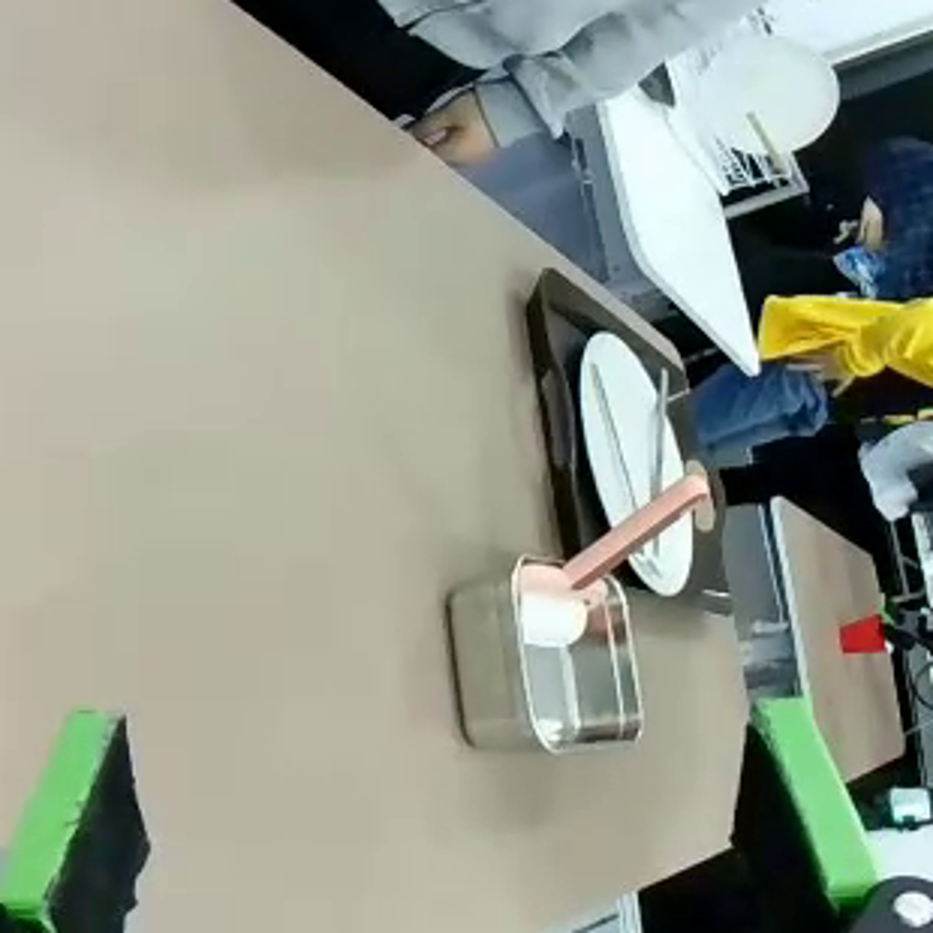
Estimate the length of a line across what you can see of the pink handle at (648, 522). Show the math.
Real size ~ 12.1 cm
Opposite edges: (565, 583), (706, 480)
Size in the image = sqrt((706 - 565)**2 + (583 - 480)**2) = 175 px
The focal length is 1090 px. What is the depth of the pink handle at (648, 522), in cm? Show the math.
Distance from the camera = focal length * real size / size in the image = 1090 * 12.1 / 175 = 75.4 cm
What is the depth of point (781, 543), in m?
2.090
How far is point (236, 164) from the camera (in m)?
0.619
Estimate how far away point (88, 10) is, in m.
0.535
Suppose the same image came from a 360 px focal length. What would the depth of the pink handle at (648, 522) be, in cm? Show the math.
Distance from the camera = focal length * real size / size in the image = 360 * 12.1 / 175 = 24.9 cm
